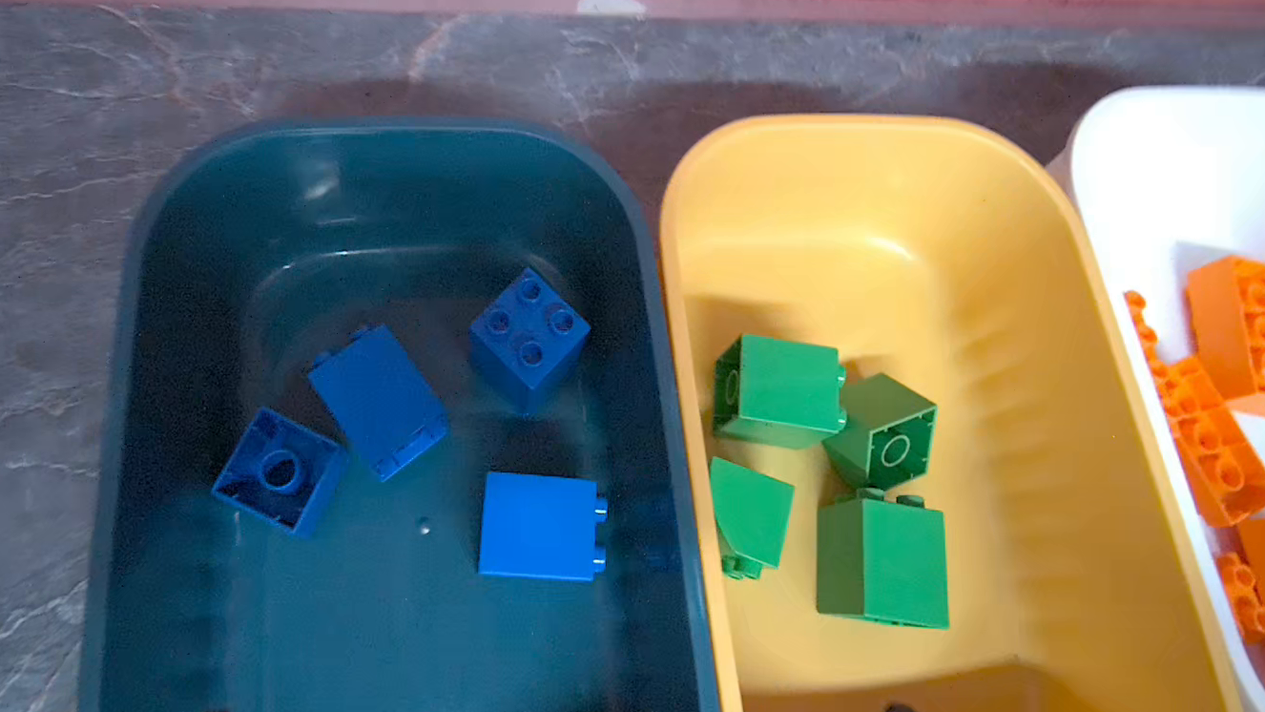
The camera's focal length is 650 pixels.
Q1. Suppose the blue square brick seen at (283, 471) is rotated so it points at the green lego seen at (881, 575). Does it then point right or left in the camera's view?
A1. right

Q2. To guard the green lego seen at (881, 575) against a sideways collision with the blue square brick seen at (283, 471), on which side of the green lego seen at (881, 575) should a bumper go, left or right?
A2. left

